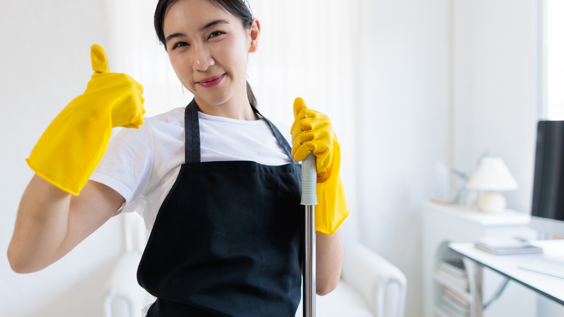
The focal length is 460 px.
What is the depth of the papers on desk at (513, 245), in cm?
181.5
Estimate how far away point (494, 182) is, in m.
2.408
